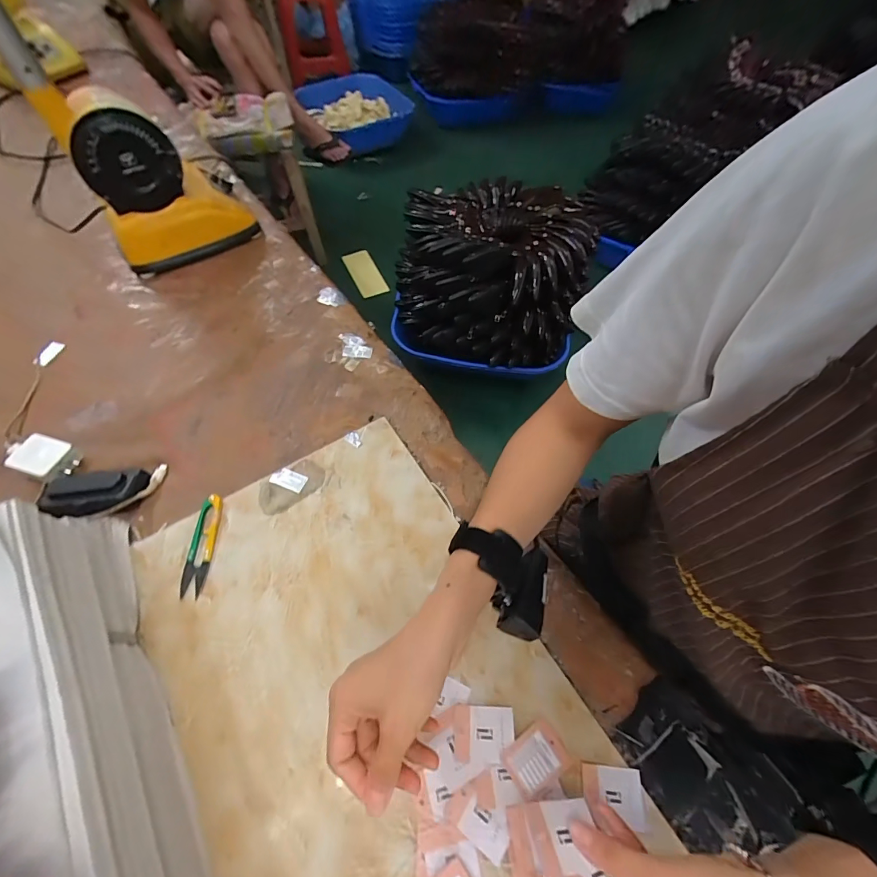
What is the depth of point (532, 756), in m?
0.330
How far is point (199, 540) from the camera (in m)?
0.418
